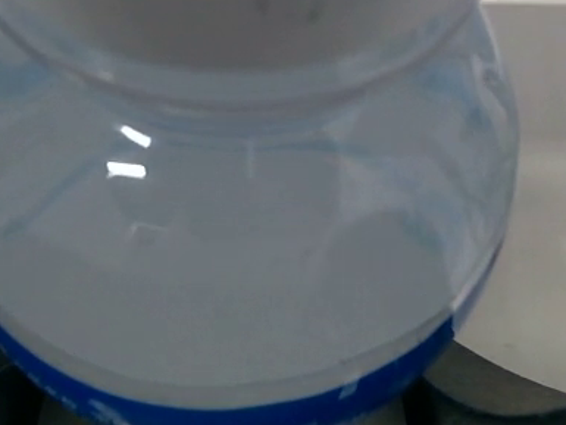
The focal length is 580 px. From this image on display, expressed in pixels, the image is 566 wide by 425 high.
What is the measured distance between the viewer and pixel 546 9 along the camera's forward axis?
273 millimetres

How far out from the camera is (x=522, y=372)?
0.209m

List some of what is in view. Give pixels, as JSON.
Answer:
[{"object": "blue band", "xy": [233, 424]}]

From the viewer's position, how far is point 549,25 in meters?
0.269

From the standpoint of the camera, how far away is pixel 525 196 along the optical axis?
0.234m

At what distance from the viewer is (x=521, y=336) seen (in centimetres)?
21.3

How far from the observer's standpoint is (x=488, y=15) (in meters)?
0.270

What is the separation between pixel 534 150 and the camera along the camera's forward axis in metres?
0.242
